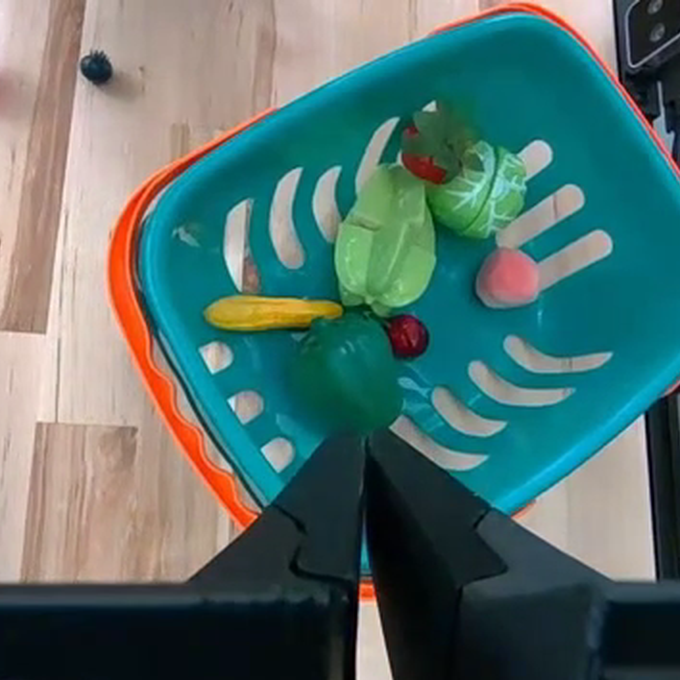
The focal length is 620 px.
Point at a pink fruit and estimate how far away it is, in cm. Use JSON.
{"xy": [510, 287], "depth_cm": 31.3}
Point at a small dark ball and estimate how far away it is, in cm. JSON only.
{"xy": [95, 64], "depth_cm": 30.0}
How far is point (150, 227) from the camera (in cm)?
20.6
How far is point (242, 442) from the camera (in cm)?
21.3
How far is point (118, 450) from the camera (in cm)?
28.3
